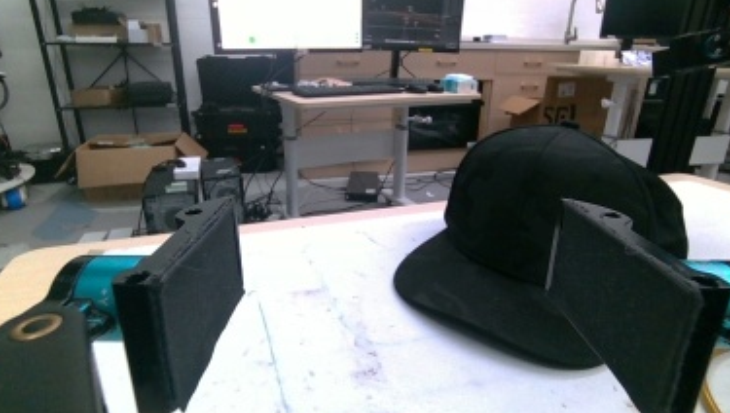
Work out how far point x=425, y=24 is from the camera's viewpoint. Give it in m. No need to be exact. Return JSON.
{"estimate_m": 1.9}
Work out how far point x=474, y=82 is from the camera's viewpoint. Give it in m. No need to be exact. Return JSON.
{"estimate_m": 1.8}
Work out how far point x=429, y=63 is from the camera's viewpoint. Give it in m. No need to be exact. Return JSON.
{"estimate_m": 2.8}
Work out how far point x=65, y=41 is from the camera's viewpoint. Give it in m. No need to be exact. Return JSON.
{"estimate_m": 2.4}
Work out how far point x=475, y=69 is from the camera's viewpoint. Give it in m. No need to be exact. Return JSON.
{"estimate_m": 2.9}
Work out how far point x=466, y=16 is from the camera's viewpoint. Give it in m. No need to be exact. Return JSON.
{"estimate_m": 3.1}
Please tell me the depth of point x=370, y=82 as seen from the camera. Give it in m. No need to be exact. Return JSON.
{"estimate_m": 1.9}
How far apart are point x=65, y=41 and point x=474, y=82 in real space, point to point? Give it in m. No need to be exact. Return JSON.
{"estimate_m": 2.4}
